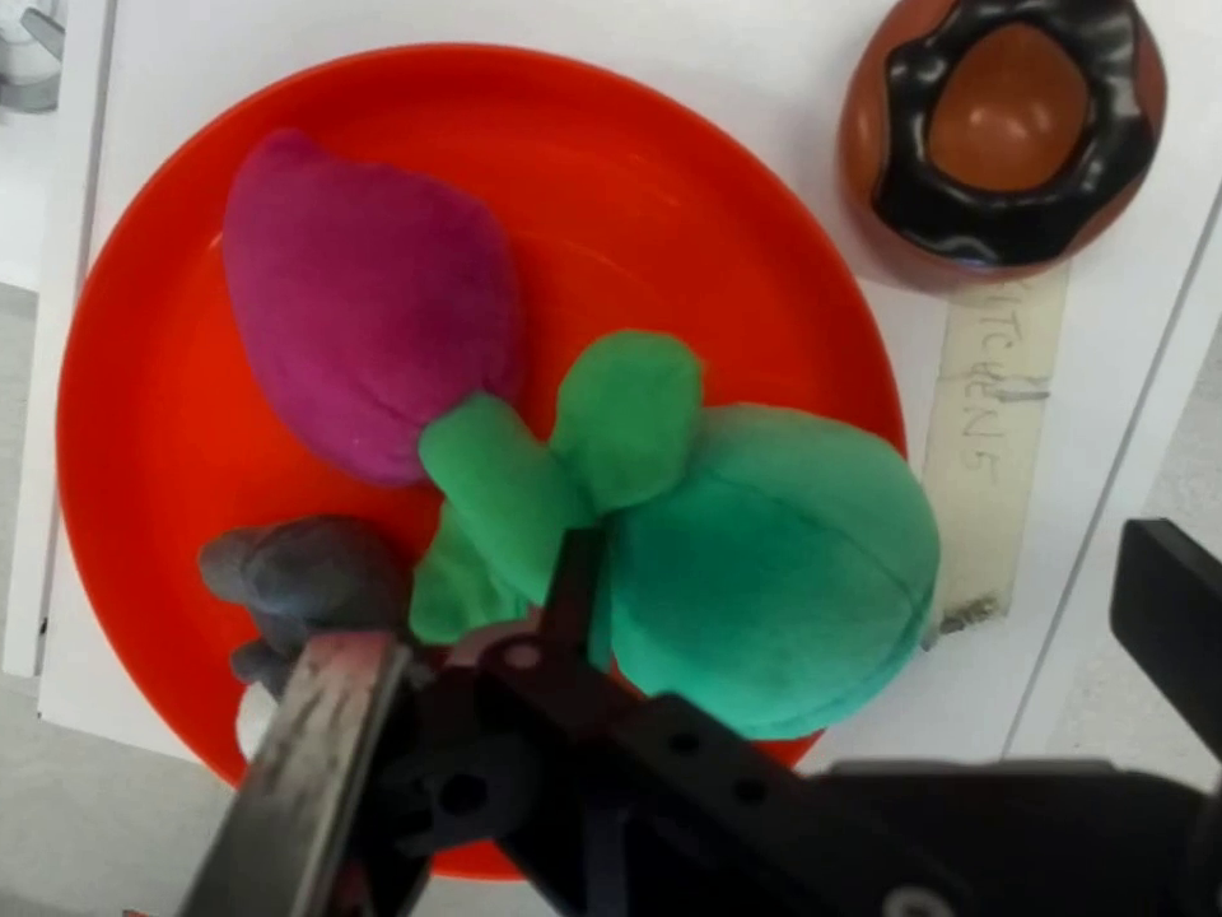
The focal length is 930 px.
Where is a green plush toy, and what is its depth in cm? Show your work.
Position in the image: (758, 504)
Edges: (419, 451), (930, 603)
Apparent span = sqrt((930 - 419)**2 + (603 - 451)**2) = 533 px
Real span ~ 9.9 cm
Distance = focal length * real span / apparent span = 930 * 9.9 / 533 = 17.3 cm
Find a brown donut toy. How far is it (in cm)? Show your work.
Position in the image: (1007, 97)
Edges: (840, 140), (1157, 140)
Apparent span = 1157 - 840 = 317 px
Real span ~ 5.8 cm
Distance = focal length * real span / apparent span = 930 * 5.8 / 317 = 17.0 cm
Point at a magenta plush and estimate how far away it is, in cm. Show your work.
Position in the image: (368, 256)
Edges: (225, 270), (520, 370)
Apparent span = sqrt((520 - 225)**2 + (370 - 270)**2) = 311 px
Real span ~ 5.8 cm
Distance = focal length * real span / apparent span = 930 * 5.8 / 311 = 17.3 cm
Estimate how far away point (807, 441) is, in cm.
17.2
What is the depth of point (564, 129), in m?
0.201
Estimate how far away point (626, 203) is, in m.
0.206
